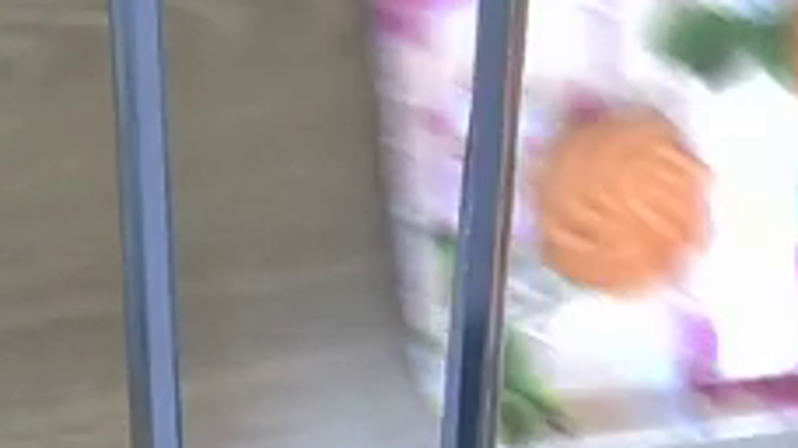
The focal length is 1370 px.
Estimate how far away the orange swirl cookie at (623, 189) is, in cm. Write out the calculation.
Physical size ≈ 4.0 cm
Edges: (623, 113), (623, 292)
Size in the image = 292 − 113 = 179 px
Depth = focal length × physical size / size in the image = 1370 × 4.0 / 179 = 30.6 cm
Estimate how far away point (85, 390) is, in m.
0.326
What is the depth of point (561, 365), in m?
0.328
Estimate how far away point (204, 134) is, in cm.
31.6
